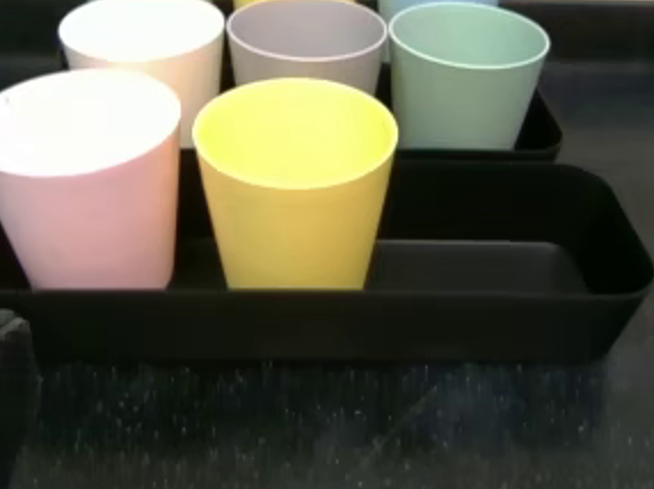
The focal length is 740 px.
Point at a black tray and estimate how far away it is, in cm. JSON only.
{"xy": [513, 268], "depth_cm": 34.5}
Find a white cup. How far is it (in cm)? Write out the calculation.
Position in the image: (72, 133)
Edge pixels: (72, 71), (72, 286)
Apparent size = 286 - 71 = 215 px
True size ≈ 8.6 cm
Depth = focal length × true size / apparent size = 740 × 8.6 / 215 = 29.6 cm
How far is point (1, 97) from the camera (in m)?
0.280
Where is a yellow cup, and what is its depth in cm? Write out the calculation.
Position in the image: (296, 133)
Edge pixels: (292, 285), (297, 77)
Apparent size = √((297 - 292)² + (285 - 77)²) = 208 px
True size ≈ 8.3 cm
Depth = focal length × true size / apparent size = 740 × 8.3 / 208 = 29.5 cm
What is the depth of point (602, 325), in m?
0.279
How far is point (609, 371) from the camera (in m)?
0.296
